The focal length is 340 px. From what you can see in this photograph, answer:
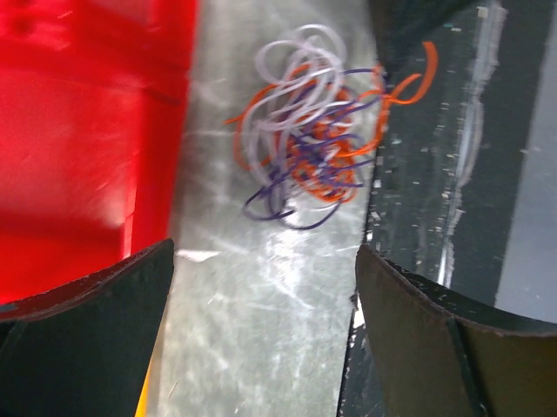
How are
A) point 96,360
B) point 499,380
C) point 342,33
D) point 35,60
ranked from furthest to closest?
point 342,33
point 35,60
point 96,360
point 499,380

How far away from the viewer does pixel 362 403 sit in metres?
0.273

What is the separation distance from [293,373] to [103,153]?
0.205 m

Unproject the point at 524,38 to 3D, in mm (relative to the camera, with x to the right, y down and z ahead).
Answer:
(172, -120, 234)

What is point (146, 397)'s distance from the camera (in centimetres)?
24.0

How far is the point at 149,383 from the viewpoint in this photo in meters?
0.237

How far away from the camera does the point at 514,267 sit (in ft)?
0.883

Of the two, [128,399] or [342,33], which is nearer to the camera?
[128,399]

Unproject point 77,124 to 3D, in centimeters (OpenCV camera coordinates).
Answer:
(-11.8, -5.1, 20.0)

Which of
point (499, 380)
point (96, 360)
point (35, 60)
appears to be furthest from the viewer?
point (35, 60)

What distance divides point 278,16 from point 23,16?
137 mm

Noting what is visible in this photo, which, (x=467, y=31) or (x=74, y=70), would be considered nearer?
(x=74, y=70)

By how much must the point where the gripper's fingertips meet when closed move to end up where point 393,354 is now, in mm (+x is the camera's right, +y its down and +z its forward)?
(40, 25, -50)

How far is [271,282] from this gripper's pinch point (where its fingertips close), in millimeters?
98

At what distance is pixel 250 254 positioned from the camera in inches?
9.25

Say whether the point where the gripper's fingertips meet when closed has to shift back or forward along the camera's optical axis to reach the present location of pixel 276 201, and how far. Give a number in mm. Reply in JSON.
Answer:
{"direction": "forward", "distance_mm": 82}

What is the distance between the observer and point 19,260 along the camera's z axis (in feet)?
0.568

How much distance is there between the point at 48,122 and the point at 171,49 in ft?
0.305

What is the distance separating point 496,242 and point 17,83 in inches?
13.36

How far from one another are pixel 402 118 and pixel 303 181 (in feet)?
0.268

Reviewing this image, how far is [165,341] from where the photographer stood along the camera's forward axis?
0.776ft

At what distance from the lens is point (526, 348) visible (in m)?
0.047

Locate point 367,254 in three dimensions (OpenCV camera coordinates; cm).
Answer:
(3.5, 1.7, 13.1)

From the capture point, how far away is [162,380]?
0.242m

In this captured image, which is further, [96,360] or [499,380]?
[96,360]

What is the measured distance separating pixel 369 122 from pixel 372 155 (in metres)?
0.023

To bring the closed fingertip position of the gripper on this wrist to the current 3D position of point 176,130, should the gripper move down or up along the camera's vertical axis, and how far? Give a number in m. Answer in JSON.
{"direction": "up", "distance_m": 0.060}
